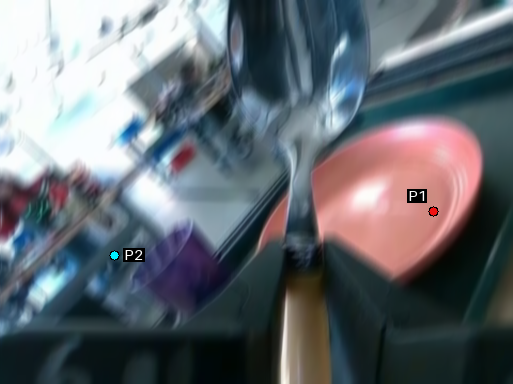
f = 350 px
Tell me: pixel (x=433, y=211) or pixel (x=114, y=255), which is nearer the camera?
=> Pixel (x=433, y=211)
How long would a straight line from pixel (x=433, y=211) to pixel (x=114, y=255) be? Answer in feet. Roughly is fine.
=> 11ft
